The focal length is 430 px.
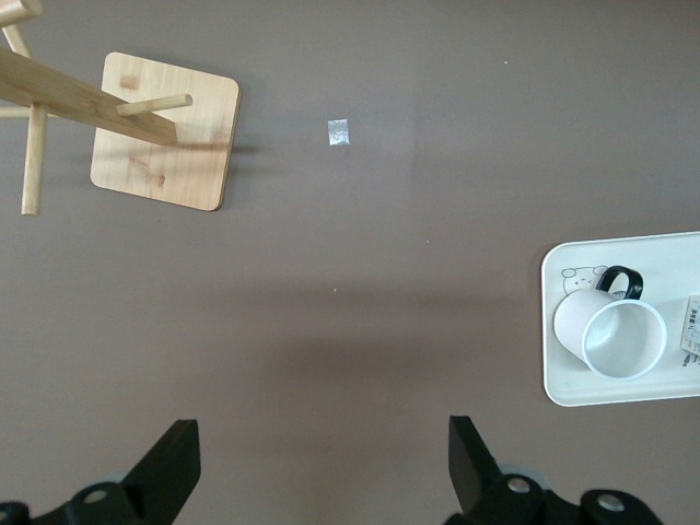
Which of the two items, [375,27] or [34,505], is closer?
[375,27]

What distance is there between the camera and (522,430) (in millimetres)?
568

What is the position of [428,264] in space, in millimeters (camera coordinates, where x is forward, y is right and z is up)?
(537, 94, 4)

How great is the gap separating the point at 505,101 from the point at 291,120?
26.0 centimetres

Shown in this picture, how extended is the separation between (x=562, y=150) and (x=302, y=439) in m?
0.50

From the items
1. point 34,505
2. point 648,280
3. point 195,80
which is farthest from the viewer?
point 34,505

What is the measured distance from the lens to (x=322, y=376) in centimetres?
55.7

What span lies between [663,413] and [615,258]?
0.23 m

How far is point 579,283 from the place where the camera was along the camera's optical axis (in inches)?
21.28

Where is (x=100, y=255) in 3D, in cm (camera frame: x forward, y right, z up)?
(53.4, -32.2, 1.5)

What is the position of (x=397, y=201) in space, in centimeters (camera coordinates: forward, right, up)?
(52.5, 5.5, 8.1)

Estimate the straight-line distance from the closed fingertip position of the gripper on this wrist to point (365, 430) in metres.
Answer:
0.43

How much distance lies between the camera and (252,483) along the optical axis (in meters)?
0.58

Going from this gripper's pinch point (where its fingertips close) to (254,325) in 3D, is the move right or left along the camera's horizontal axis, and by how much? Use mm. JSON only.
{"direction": "left", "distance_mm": 118}

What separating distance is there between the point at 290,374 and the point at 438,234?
263 millimetres

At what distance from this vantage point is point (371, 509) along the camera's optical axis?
1.917 ft

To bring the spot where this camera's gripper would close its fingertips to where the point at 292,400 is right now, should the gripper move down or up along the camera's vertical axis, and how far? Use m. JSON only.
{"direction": "down", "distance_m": 0.115}

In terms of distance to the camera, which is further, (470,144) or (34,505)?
(34,505)

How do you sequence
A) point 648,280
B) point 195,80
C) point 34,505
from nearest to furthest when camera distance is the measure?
point 195,80 → point 648,280 → point 34,505

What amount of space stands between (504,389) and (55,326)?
0.60 m

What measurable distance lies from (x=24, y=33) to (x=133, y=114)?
10.85 inches

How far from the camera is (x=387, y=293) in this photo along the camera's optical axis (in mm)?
542

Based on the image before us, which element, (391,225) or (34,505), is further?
(34,505)

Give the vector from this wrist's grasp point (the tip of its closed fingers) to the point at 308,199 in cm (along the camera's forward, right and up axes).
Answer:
(36.0, -4.5, 14.6)

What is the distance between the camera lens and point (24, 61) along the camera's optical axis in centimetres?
25.9

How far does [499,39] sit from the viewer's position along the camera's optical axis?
499mm

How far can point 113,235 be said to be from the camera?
53.1 cm
